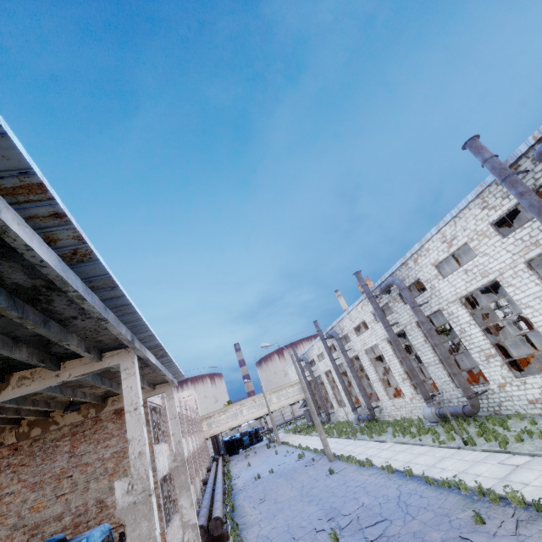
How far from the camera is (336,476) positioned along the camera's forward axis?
17.4 m

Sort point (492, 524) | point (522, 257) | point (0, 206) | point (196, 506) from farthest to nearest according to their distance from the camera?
point (196, 506) → point (522, 257) → point (492, 524) → point (0, 206)

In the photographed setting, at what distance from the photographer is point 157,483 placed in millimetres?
12430

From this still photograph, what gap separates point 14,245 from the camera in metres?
3.20

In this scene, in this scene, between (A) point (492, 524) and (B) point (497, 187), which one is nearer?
(A) point (492, 524)

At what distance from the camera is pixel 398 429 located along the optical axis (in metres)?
21.7

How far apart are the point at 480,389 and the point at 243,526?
54.6 feet

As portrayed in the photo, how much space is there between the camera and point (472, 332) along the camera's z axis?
17.0 meters

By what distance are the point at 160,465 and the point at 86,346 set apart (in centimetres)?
1033

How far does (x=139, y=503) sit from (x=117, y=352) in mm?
3648

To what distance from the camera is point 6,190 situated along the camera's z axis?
2900 mm

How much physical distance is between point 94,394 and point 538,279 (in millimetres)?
21526

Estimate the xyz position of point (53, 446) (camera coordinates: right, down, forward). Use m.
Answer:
(-10.03, 8.11, 12.51)

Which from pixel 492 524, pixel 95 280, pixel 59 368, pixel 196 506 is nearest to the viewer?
pixel 95 280

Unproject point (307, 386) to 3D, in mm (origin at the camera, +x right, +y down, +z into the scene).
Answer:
(6151, 19302, 45250)

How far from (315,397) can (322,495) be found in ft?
110

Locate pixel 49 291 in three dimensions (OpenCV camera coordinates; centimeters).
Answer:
(-380, 36, 464)

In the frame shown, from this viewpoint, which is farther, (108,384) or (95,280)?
(108,384)

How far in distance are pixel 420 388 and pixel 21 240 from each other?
80.3 ft

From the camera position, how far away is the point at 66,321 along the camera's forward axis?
5.69m

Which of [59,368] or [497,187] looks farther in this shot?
[497,187]

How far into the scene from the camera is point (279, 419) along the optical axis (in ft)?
228

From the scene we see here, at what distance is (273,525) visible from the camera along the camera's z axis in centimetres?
1388
